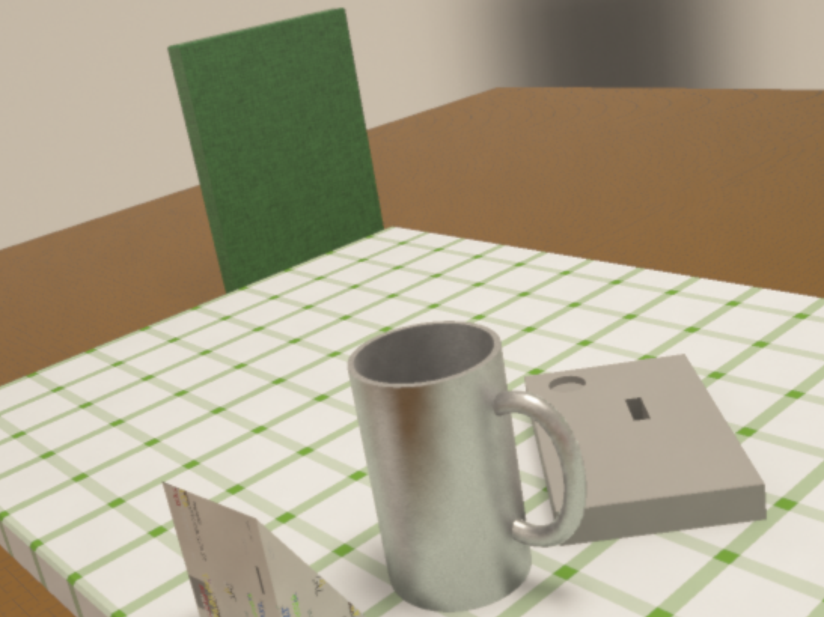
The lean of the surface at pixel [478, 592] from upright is 0°.
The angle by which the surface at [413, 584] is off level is 90°.
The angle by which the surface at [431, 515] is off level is 90°.
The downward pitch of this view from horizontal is 21°.
